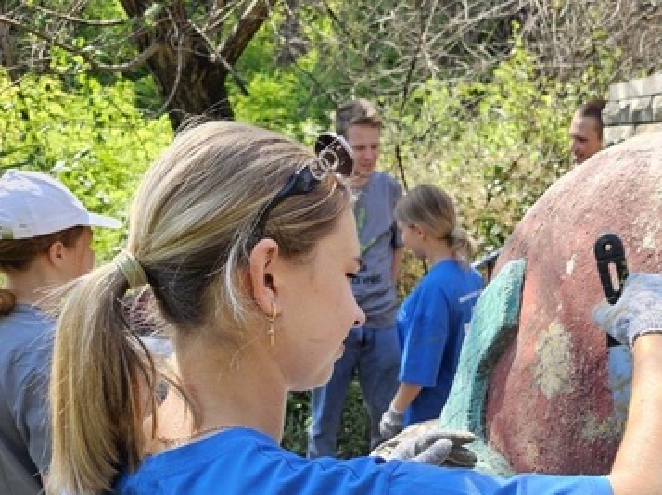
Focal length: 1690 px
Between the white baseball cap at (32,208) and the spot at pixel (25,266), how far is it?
They're about 0.11 m apart.
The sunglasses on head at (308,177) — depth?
It's 1.89 m away.
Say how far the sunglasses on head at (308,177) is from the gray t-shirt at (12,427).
Around 1.23 m, point to point.
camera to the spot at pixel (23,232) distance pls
Around 2.89 m.
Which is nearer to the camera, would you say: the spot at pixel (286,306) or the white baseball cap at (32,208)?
Closer: the spot at pixel (286,306)
